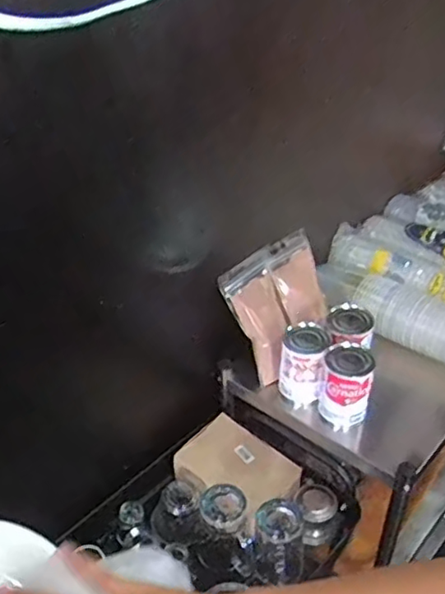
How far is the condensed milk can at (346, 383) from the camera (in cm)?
88.5
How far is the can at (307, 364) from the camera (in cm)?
91.3
